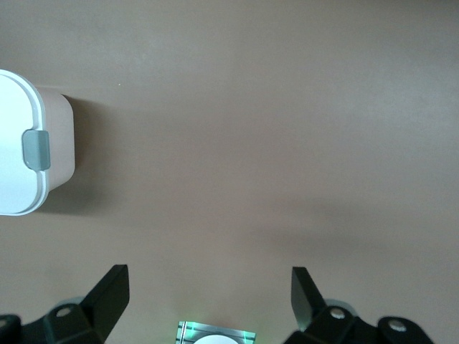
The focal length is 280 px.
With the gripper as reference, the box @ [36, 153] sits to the left.
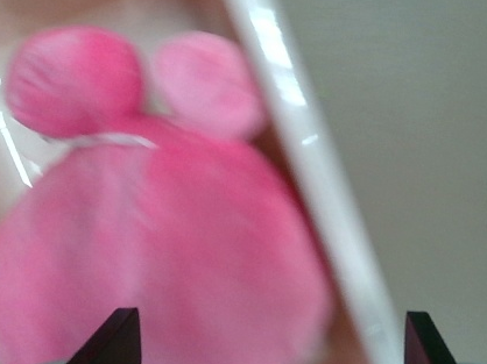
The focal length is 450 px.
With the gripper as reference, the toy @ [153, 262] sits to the left.
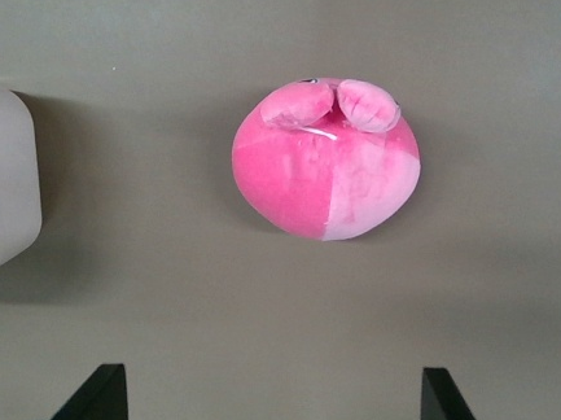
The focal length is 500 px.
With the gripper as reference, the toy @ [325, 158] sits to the right.
